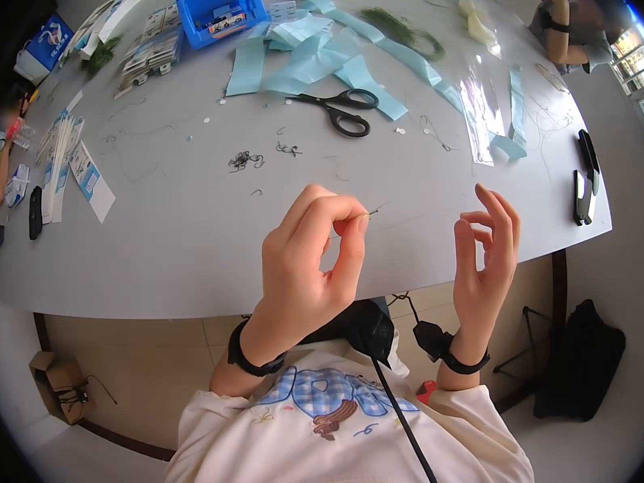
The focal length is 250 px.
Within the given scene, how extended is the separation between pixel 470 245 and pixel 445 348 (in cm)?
15.8

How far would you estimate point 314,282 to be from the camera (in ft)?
0.478

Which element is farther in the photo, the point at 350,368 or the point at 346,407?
the point at 350,368

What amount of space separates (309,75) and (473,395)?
0.477 m

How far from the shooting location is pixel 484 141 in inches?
11.12

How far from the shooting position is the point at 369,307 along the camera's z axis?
43.2cm

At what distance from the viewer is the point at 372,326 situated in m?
0.407

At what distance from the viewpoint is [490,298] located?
0.171 meters

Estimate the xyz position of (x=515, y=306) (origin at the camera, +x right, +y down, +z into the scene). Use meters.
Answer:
(1.172, 0.401, 1.114)

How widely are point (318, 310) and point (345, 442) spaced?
0.511ft

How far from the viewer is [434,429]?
184 millimetres

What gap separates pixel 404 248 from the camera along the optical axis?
10.28 inches

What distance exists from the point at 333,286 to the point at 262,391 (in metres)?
0.201

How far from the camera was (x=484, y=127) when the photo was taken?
285mm

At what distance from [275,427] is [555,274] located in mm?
1969

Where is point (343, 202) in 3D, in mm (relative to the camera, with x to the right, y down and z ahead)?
(13, -23, 144)

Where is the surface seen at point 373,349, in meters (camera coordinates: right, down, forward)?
(0.086, 0.181, 0.380)

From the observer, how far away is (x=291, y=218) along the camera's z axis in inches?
5.74

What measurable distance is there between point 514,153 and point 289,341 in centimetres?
40.0
